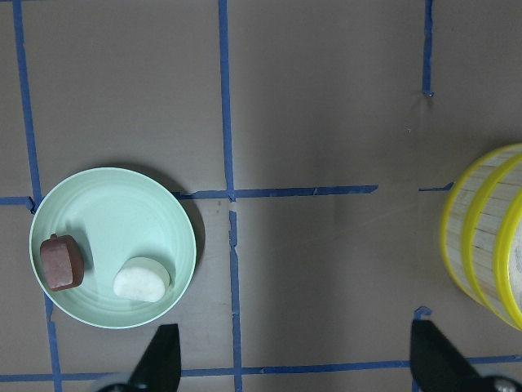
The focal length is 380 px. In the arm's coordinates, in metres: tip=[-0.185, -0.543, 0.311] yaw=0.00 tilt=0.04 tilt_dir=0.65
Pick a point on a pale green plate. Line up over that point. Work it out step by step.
Pale green plate: at (120, 216)
Where the gripper would land: (267, 220)
Offset right in the image ≈ -0.184 m
Offset up in the image ≈ 0.011 m
Image right, in the arm's axes = (cos(yaw), sin(yaw)) = (cos(0.00), sin(0.00)) = (1.000, 0.000)
Image up, in the arm's axes = (-sin(yaw), cos(yaw)) = (0.000, 1.000)
Move = offset right × image right + offset up × image up = -0.184 × (1.000, 0.000) + 0.011 × (0.000, 1.000) = (-0.184, 0.011) m
Target = tip + move = (-0.185, -0.543) + (-0.184, 0.011) = (-0.369, -0.532) m
Distance to move = √((-0.184)² + 0.011²) = 0.184 m
Lined up before the move (within 0.02 m)? 0.184 ≥ 0.02, so no
